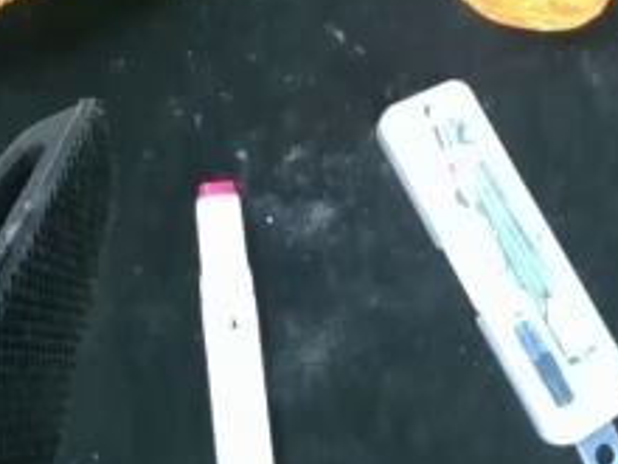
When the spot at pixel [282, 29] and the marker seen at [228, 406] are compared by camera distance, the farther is the spot at pixel [282, 29].
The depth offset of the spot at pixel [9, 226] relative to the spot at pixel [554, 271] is -20.6 cm.
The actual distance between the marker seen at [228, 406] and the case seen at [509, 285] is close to 9.9 cm.
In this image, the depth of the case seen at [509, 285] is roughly 30.1 cm.
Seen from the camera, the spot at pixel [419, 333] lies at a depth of 30.4 cm.
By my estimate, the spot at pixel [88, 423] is 27.9 cm from the camera.
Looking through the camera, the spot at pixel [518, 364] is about 29.5 cm away.
